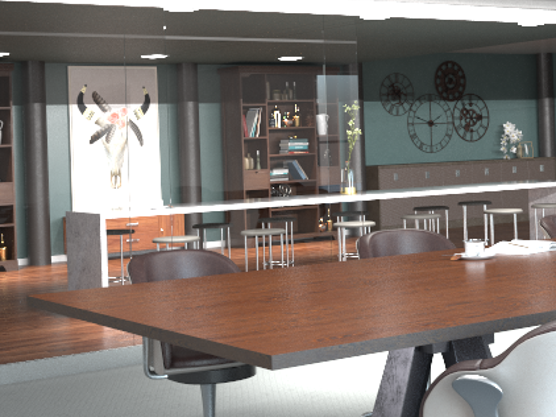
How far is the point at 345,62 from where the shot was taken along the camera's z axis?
22.8 ft

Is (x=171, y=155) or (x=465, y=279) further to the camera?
(x=171, y=155)

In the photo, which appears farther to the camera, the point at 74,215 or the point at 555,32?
the point at 555,32

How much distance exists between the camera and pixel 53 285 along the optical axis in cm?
602

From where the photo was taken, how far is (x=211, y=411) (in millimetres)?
3989

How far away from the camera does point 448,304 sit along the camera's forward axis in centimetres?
294

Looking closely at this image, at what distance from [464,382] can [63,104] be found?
13.0ft

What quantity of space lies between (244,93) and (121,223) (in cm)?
102

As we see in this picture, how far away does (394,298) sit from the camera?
3.08 meters

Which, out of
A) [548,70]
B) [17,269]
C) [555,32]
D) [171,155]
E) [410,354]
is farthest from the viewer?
[548,70]

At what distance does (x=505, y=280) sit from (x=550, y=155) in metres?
12.6

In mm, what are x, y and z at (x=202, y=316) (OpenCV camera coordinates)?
(-185, 263, 2933)

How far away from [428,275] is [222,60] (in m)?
3.18

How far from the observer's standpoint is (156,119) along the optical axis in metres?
6.29

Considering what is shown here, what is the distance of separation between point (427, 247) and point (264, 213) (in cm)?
209

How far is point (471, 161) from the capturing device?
14.6 m

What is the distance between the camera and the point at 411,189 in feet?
32.3

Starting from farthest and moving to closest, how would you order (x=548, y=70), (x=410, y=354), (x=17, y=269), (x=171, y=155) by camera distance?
(x=548, y=70), (x=171, y=155), (x=17, y=269), (x=410, y=354)

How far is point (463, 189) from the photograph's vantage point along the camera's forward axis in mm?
9643

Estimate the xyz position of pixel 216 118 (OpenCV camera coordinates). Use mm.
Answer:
(-336, -500, 6480)

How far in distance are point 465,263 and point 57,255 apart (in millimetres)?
2769

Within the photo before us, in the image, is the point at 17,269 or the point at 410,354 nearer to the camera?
the point at 410,354

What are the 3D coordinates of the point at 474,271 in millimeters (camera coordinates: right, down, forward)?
(614, 195, 3629)
